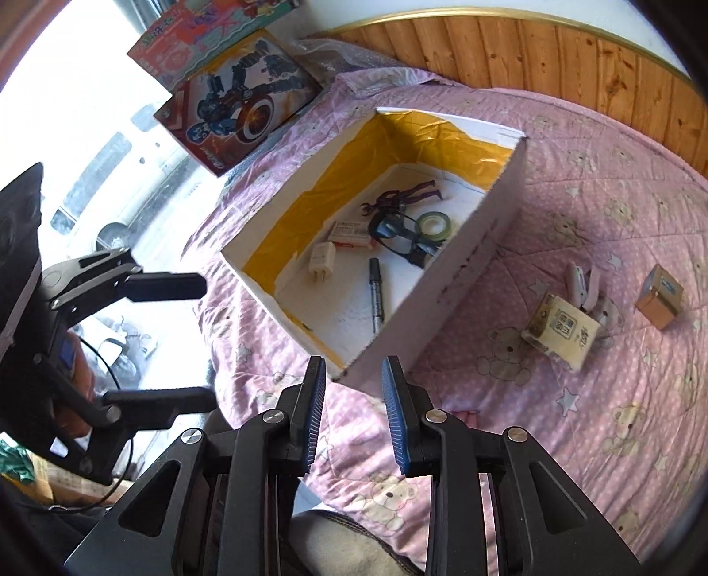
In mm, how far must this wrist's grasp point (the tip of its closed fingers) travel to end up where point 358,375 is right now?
56

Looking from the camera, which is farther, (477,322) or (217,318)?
(217,318)

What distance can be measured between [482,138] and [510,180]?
0.090 m

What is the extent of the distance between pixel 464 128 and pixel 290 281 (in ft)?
1.033

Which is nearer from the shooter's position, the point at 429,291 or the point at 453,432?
the point at 453,432

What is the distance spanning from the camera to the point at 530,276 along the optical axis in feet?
0.860

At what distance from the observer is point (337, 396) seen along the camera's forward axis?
0.286m

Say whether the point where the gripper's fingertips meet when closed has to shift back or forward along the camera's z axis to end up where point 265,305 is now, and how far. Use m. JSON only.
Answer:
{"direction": "forward", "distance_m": 0.092}

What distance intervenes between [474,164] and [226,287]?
437 mm

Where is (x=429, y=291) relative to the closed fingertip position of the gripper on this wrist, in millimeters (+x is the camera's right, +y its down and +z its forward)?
(56, -38, 65)

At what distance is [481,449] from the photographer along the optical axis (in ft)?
0.217

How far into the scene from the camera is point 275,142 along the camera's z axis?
64.8 centimetres

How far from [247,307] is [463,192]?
36.7 cm

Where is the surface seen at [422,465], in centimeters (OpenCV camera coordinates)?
(2.1, 4.9, 6.6)

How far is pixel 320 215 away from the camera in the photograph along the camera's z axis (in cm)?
37.7

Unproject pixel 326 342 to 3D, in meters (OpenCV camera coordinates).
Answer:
(-0.029, 0.058, 0.324)

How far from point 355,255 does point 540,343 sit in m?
0.255

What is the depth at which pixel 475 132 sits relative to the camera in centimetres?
25.9

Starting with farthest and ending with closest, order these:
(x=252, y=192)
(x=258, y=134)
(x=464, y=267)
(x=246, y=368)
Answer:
(x=258, y=134) → (x=252, y=192) → (x=246, y=368) → (x=464, y=267)

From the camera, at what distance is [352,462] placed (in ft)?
0.790

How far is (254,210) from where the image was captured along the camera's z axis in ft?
1.786

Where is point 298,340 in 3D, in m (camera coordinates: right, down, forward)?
(-0.038, 0.034, 0.197)

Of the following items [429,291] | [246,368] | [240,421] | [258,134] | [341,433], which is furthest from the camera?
[258,134]

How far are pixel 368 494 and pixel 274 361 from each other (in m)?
0.202

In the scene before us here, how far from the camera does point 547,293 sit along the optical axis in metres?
0.225

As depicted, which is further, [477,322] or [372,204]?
[372,204]

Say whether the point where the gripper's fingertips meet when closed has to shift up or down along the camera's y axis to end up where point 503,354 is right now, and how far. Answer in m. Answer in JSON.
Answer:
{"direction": "down", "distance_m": 0.025}
